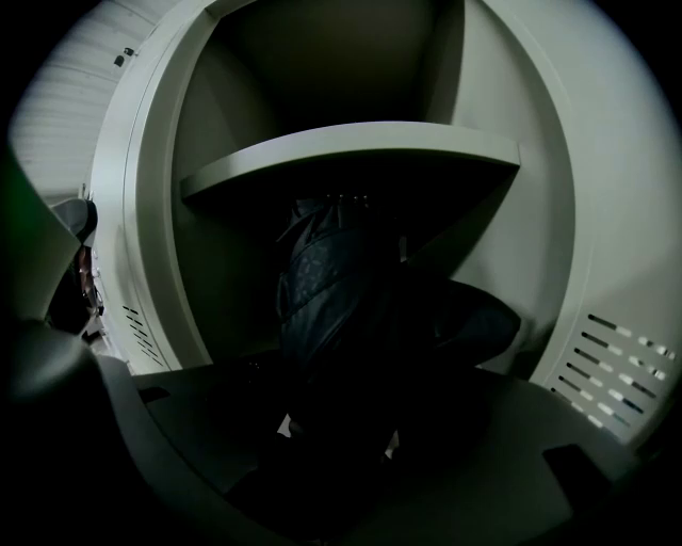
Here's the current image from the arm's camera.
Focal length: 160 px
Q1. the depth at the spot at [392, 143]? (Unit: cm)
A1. approximately 8.3cm

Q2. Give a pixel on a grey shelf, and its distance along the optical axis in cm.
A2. [352, 148], 8.7cm

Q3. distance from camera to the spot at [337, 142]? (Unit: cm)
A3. approximately 8.6cm

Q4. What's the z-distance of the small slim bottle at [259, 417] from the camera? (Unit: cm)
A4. not found

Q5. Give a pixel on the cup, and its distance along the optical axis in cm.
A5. not in frame

